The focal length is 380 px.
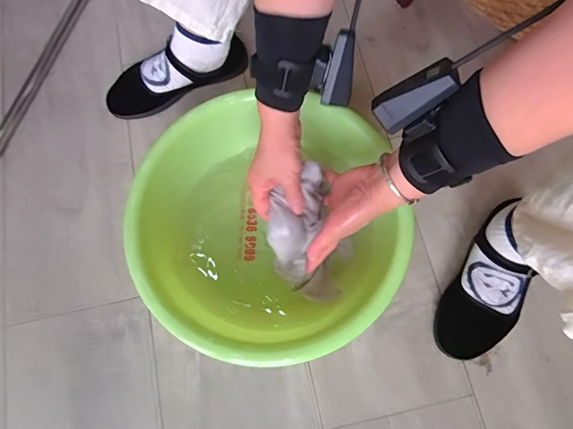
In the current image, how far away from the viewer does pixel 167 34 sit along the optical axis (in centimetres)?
66.5

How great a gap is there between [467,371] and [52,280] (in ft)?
1.915

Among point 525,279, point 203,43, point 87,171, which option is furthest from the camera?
point 87,171

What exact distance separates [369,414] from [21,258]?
53.1cm

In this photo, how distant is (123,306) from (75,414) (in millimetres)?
142

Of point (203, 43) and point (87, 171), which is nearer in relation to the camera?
point (203, 43)

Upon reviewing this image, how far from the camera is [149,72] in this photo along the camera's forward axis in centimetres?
57.2

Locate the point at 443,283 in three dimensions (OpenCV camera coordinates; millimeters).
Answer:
(219, 96, 538)

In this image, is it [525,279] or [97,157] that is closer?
[525,279]

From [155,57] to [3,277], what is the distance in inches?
15.24

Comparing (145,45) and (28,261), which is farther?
(145,45)

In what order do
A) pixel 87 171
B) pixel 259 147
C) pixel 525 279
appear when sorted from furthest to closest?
pixel 87 171
pixel 525 279
pixel 259 147

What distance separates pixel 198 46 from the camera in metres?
0.541

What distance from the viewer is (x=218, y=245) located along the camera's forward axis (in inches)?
21.55

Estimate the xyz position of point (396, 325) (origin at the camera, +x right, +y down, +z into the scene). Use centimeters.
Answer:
(15.0, 15.1, 52.4)

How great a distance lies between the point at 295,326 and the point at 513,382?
0.980 feet

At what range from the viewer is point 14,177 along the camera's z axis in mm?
595

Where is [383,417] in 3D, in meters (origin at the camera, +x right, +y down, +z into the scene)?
(0.124, 0.259, 0.490)

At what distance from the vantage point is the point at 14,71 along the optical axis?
2.086 ft

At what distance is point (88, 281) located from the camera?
0.548 m

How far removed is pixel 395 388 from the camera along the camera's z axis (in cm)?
49.7

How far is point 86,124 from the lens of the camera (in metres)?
0.623

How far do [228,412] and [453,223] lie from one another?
0.405 m
